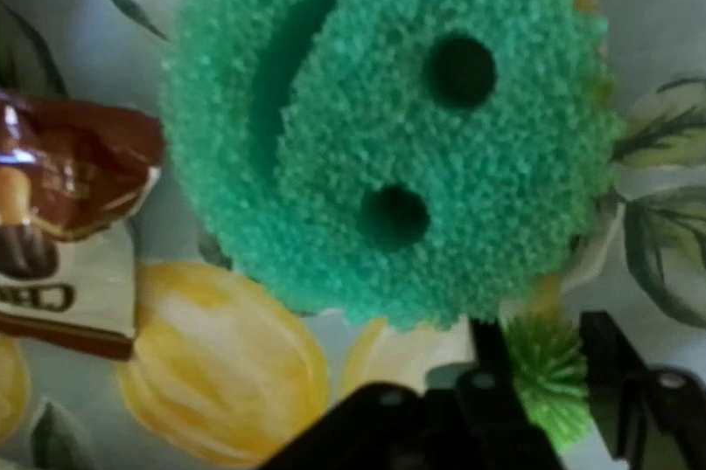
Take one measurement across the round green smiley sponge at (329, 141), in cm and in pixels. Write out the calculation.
True span ≈ 9.7 cm
Opposite edges: (169, 141), (613, 141)
Span in pixels = 613 − 169 = 444 px
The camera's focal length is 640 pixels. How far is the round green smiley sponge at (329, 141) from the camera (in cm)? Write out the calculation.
Distance from the camera = focal length × true span ÷ span in pixels = 640 × 9.7 ÷ 444 = 14.0 cm
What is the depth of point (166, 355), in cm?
20.9
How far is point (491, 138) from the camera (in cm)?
13.0
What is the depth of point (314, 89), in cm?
13.3
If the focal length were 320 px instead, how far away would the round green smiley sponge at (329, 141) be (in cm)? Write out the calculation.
Distance from the camera = focal length × true span ÷ span in pixels = 320 × 9.7 ÷ 444 = 7.0 cm
